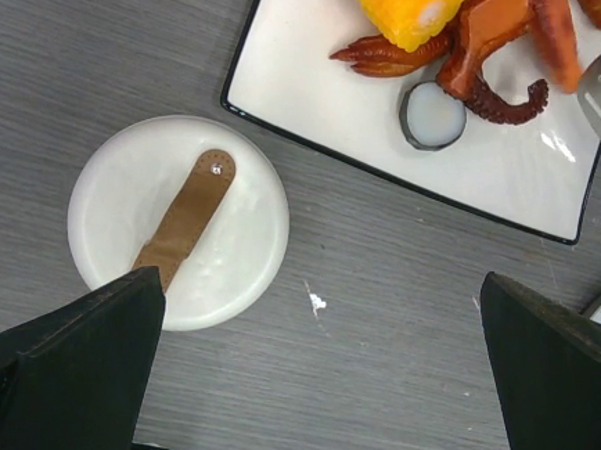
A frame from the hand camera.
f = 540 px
- Is the point at (460, 97) farther from the camera than the point at (572, 349), or is it the other way around?
= point at (460, 97)
- which is deeper the point at (223, 169) or the point at (591, 40)
= point at (591, 40)
- Could you estimate how far the point at (477, 101) is from the camera (m)? Number only.
= 0.283
